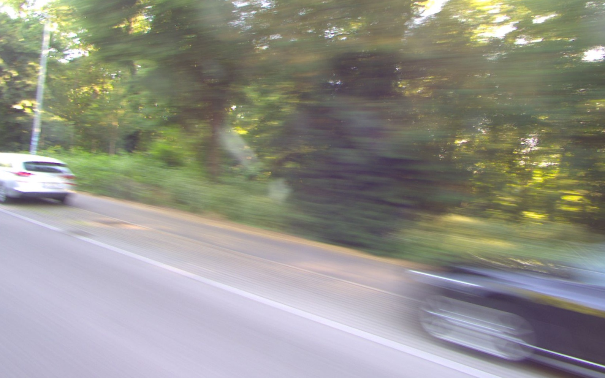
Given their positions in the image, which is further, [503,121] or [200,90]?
[200,90]

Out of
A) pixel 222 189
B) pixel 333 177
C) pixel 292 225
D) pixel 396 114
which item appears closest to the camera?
pixel 396 114

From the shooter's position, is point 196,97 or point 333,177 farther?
point 196,97

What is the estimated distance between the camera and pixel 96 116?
28.0 meters

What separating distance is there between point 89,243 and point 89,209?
5.42 metres

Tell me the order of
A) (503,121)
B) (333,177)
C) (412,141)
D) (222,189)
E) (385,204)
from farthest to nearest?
1. (222,189)
2. (333,177)
3. (385,204)
4. (412,141)
5. (503,121)

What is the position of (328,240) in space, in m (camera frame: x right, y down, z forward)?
(0.73, 1.36, 10.29)

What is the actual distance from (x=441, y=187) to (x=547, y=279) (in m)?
5.29

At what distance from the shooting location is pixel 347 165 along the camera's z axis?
976 cm

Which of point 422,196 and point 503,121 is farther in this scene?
point 422,196

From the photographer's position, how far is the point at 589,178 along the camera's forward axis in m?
8.39

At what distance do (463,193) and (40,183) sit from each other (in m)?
12.0

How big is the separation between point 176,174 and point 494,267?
1557 centimetres

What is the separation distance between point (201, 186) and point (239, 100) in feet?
19.5

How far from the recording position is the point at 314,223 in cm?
1027

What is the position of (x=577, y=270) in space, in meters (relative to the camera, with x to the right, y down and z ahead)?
(2.85, 0.81, 3.72)

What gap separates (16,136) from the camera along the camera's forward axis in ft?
87.0

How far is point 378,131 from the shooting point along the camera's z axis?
8611 mm

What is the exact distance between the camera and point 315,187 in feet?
37.4

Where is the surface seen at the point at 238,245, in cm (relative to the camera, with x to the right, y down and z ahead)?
(-149, 128, 892)

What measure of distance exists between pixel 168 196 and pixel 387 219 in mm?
9497

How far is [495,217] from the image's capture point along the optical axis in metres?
19.5

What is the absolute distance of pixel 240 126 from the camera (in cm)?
3537
